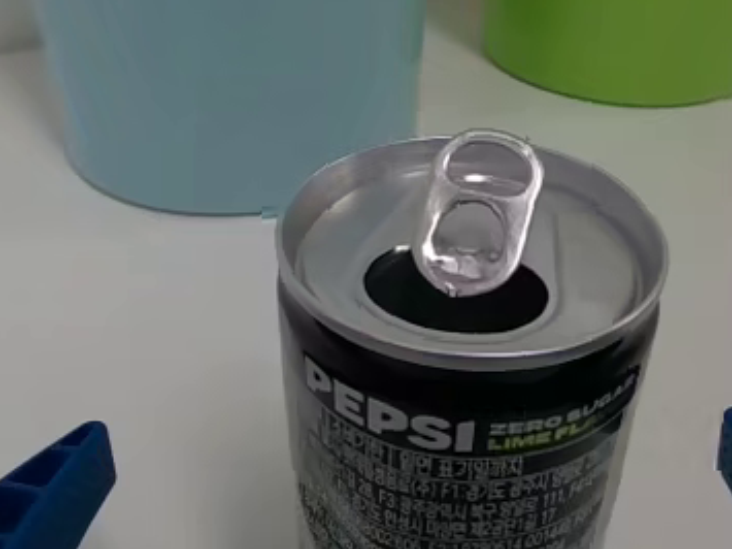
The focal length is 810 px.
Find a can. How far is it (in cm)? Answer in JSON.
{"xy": [462, 374], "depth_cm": 9.1}
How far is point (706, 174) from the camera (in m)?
0.331
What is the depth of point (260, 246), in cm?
28.1
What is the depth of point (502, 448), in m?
0.097
